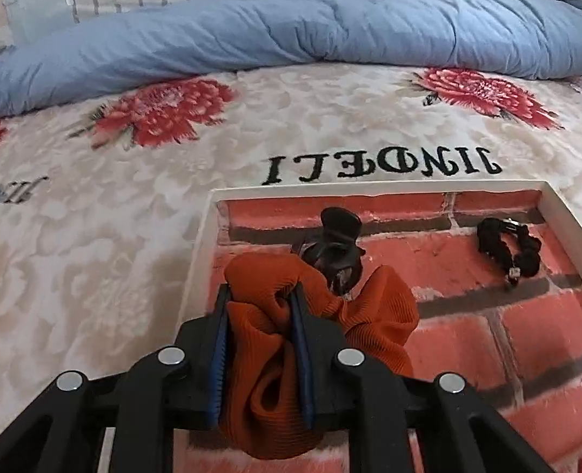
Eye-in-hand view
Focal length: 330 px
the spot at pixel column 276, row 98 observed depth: 482 millimeters.
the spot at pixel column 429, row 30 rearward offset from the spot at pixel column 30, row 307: 325 millimeters.
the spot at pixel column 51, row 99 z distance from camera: 568 millimeters.
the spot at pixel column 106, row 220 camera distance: 295 millimeters.
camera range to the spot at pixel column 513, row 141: 366 millimeters.
